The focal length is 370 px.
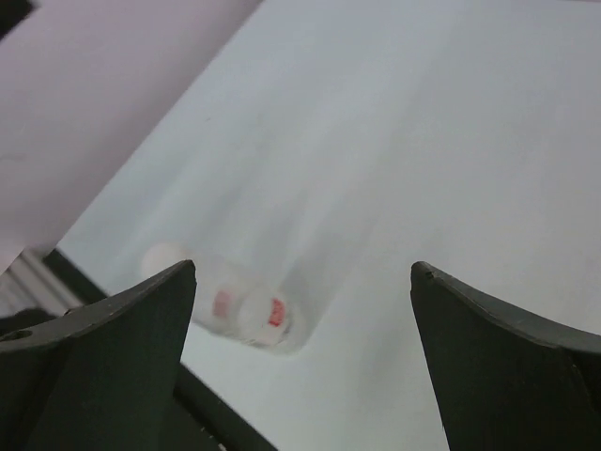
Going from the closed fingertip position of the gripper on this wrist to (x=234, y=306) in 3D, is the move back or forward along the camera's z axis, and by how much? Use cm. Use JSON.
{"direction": "forward", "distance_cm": 14.7}

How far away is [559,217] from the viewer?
0.390m

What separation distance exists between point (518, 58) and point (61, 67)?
2.270 ft

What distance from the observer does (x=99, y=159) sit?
690mm

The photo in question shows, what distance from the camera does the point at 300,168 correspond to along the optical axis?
1.742 feet

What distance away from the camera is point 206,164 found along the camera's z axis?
1.949 ft

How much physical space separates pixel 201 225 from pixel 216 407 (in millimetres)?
248

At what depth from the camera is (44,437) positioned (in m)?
0.068

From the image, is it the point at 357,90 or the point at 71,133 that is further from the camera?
the point at 71,133

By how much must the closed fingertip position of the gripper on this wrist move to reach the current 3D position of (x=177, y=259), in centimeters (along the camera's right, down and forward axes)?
(-8.2, 0.4, 9.0)

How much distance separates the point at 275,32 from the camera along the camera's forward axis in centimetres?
70.5

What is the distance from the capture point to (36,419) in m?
0.064

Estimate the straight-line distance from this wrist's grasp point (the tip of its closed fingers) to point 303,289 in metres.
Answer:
0.298

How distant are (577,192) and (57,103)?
0.752m

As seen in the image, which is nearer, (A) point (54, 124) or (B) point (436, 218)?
(B) point (436, 218)

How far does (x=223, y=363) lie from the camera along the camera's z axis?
427 millimetres

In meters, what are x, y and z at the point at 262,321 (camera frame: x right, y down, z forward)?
(-0.037, 0.081, 0.318)

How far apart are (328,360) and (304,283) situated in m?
0.095

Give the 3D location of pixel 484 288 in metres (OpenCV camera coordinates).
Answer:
(0.187, 0.064, 0.381)

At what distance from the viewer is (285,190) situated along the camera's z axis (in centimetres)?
52.2

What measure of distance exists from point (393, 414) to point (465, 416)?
0.289m

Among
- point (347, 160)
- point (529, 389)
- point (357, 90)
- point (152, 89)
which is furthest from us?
point (152, 89)

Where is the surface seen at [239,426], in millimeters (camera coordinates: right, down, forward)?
(-69, 210, 386)

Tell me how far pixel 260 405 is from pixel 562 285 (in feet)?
1.093

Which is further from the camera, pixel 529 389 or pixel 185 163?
pixel 185 163

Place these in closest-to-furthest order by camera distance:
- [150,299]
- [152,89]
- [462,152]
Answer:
1. [150,299]
2. [462,152]
3. [152,89]

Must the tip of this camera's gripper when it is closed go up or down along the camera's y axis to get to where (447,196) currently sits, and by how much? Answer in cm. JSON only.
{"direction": "up", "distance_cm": 5.4}
